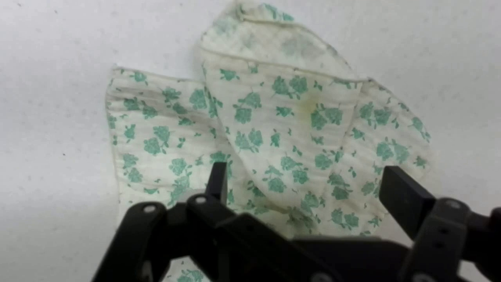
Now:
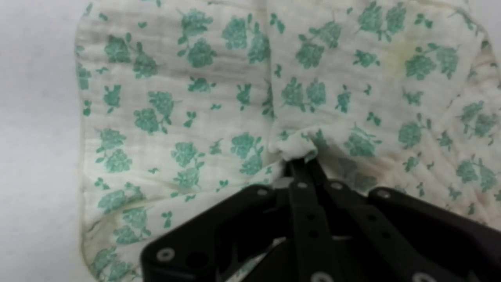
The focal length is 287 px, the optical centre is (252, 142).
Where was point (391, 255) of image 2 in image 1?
on the gripper
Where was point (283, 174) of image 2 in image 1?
moved
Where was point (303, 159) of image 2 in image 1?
moved
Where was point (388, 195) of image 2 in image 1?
on the gripper
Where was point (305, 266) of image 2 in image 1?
on the gripper
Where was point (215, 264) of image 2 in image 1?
on the gripper
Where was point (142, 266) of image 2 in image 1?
on the gripper
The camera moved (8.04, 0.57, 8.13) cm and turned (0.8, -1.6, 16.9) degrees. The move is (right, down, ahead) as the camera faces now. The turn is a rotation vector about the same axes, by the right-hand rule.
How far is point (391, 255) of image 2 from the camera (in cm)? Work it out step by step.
Match in image 1: it moves with the camera, so can't triangulate
Depth ~ 7.8 cm
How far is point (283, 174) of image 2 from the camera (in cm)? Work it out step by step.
Match in image 1: it moved, so can't triangulate
Depth ~ 15.7 cm
